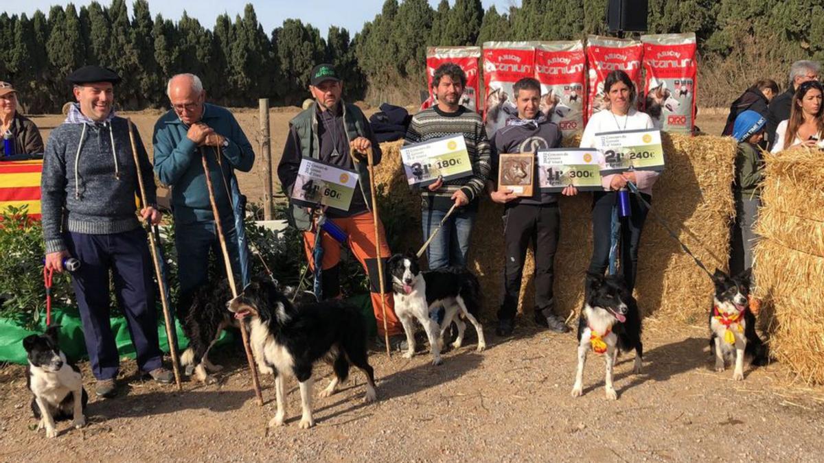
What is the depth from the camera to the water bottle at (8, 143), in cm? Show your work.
Edge pixels: (8, 130), (7, 156)
Real size across the line of sight: about 25.1 cm
Apparent size = sqrt((8 - 7)^2 + (156 - 130)^2) = 26 px
Focal length: about 650 px
Depth = focal length * real size / apparent size = 650 * 25.1 / 26 = 627.5 cm
